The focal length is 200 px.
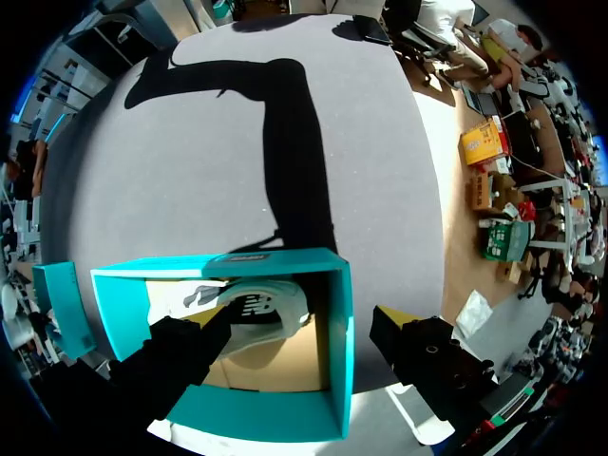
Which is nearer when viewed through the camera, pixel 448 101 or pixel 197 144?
pixel 197 144

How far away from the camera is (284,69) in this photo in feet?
1.015

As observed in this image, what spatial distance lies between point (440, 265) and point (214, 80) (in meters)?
0.600

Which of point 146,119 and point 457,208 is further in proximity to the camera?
point 457,208

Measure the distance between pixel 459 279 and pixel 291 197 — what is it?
144.6 centimetres

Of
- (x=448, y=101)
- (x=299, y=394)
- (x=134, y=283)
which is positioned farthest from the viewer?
(x=448, y=101)

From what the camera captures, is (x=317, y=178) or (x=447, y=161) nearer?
(x=317, y=178)

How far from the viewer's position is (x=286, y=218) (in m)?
0.315

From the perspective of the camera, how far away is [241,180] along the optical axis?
313mm

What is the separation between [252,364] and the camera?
0.311 m

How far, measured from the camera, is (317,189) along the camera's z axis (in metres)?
0.315

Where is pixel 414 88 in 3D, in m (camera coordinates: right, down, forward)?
(0.844, -1.082, 1.043)

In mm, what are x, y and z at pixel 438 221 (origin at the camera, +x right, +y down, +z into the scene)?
(258, -21, 318)

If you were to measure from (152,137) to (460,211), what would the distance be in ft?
5.307

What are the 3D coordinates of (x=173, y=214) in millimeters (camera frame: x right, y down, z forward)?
(-235, -34, 313)

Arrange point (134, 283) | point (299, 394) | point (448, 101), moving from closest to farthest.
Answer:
1. point (134, 283)
2. point (299, 394)
3. point (448, 101)

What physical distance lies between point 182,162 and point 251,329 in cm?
31.1

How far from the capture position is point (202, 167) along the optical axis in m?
0.312

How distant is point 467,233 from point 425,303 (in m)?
1.227

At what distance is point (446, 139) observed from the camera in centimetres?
105.4

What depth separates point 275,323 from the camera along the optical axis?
256mm

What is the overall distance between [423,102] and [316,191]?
1443 mm

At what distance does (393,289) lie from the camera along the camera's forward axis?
1.047 ft
